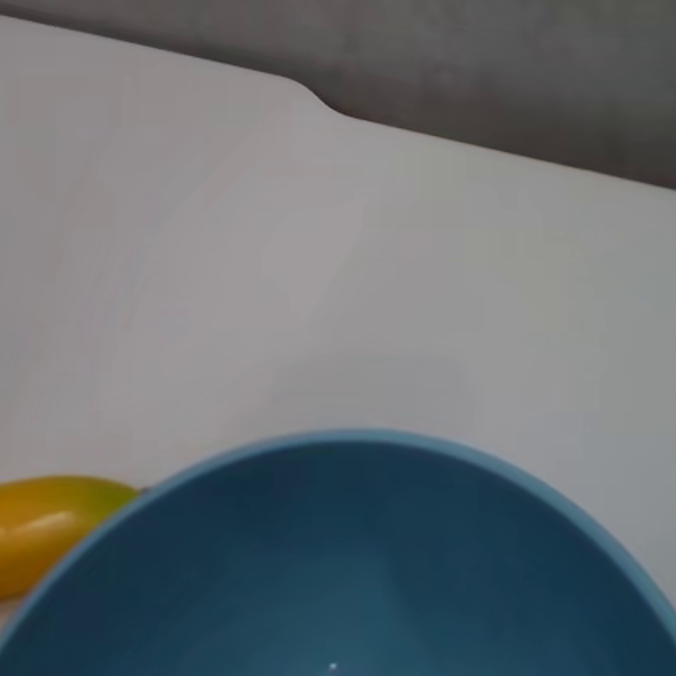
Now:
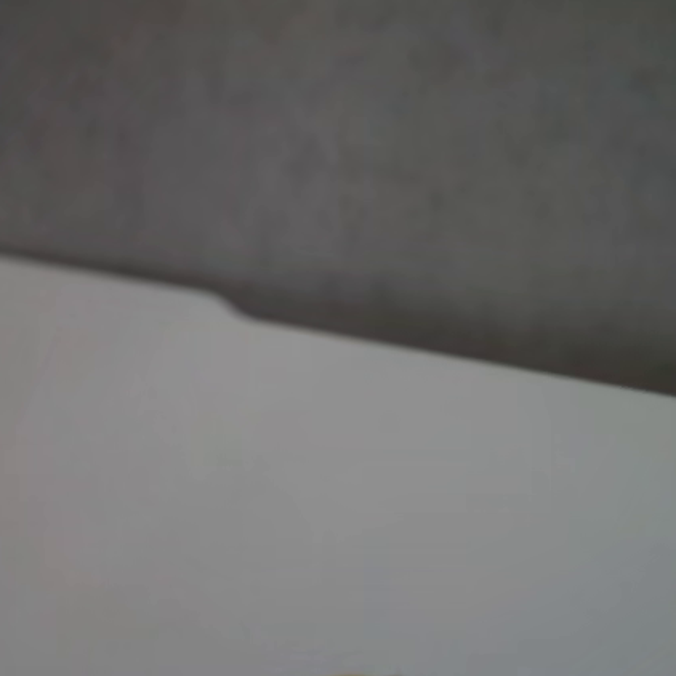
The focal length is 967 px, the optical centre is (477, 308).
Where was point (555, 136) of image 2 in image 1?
out of view
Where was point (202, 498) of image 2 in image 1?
[323, 339]
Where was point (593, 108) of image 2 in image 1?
out of view
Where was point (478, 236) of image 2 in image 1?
[610, 25]
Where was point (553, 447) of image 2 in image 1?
out of view
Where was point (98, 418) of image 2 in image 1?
[204, 237]
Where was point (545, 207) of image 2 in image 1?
out of view
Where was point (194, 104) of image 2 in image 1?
out of view
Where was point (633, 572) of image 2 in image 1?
out of view
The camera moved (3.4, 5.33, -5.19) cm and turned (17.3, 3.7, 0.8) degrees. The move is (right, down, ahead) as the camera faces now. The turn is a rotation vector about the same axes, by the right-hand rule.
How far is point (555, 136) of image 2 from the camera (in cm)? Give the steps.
In image 1: out of view, so can't triangulate
Depth by eye ≈ 53.6 cm
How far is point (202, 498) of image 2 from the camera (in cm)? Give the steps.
In image 1: (323, 339)
Lens distortion: small
Without the rotation = (323, 339) rotated by (-17.3, -3.7, -0.8) degrees = (249, 649)
Parallax in y = 649 - 498 = 151 px
Pixels from centre = 649 - 308 = 341 px
Depth = (focal length · move down - pixels from centre · move ahead) / parallax = (967 · 5.33 - 341 · (-5.19)) / 151 = (5154.11 - (-1769.79)) / 151 = 6923.9 / 151 = 45.9 cm
